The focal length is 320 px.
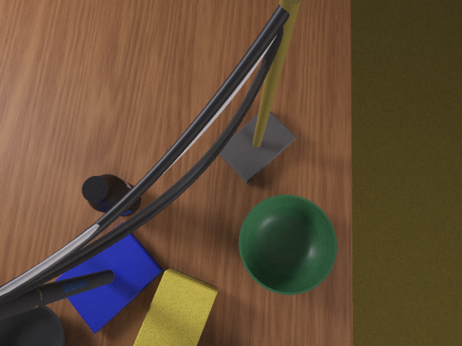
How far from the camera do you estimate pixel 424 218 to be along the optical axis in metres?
1.25

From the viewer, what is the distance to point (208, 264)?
435mm

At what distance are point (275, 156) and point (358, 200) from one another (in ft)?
3.06

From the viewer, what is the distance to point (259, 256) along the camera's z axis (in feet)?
1.40

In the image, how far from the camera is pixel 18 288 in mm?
213

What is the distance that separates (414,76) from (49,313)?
5.002 feet

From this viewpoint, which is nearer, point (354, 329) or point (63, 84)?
point (63, 84)

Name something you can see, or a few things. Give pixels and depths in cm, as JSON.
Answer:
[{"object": "bowl", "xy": [287, 244], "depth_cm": 43.6}]

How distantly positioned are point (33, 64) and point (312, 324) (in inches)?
22.09

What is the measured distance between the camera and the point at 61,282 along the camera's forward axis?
29.7 centimetres

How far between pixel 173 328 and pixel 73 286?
13.7 cm

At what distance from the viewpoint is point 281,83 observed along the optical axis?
19.28 inches

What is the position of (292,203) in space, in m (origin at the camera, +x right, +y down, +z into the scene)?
(0.081, 0.040, 0.422)

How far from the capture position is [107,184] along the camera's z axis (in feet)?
1.17

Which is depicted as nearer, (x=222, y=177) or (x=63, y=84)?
(x=222, y=177)

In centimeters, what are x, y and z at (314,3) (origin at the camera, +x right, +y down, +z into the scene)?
(13.5, -27.6, 51.9)

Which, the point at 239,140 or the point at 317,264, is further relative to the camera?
the point at 239,140

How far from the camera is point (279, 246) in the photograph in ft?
1.43
